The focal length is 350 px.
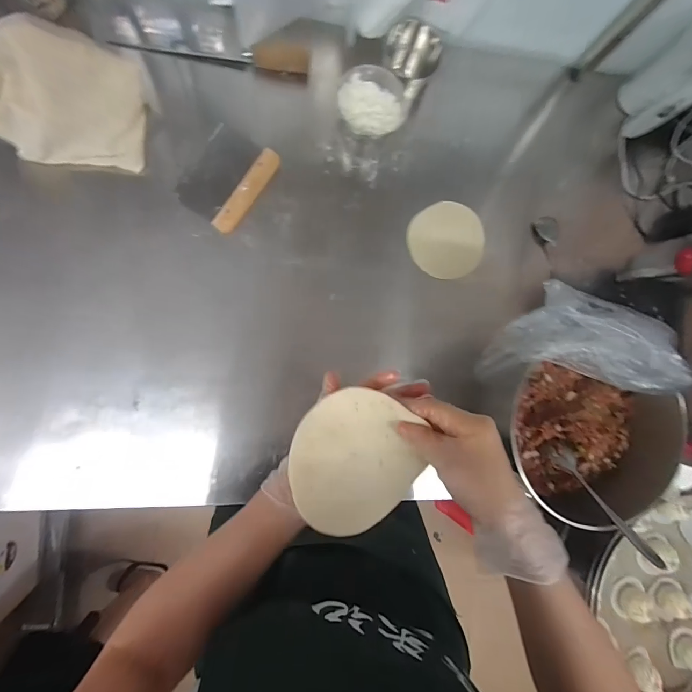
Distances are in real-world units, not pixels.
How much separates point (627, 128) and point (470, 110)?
12.22 inches

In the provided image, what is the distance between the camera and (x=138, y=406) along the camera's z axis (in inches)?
20.39

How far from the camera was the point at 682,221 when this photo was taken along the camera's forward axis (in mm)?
656

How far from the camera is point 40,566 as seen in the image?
40.24 inches

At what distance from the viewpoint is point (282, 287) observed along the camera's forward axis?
600 mm

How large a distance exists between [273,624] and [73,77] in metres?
0.668

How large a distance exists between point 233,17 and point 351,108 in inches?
7.94

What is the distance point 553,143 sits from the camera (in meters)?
0.789

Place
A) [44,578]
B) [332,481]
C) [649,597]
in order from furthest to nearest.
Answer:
[44,578] > [649,597] > [332,481]

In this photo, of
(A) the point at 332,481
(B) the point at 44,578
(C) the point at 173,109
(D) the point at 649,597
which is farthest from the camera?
(B) the point at 44,578

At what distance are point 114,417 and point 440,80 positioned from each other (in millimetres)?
886

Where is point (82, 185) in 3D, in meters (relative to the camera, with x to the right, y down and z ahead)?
(-0.411, -0.251, 0.543)

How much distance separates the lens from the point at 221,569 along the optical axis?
321 mm

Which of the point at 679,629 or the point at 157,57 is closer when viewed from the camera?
the point at 157,57

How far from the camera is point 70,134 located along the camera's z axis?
1.585ft

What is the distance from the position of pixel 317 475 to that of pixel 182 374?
33.7 cm

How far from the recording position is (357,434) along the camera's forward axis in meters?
0.327

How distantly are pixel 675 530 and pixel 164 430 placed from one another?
1.183 metres

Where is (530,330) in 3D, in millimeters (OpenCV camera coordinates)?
(232, -19, 438)

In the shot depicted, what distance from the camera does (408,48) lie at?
57.8 centimetres

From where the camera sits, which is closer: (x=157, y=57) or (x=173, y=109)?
(x=157, y=57)

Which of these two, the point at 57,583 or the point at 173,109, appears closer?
the point at 173,109

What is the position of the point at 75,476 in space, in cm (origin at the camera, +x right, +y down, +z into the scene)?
(-38.7, 18.7, 49.8)
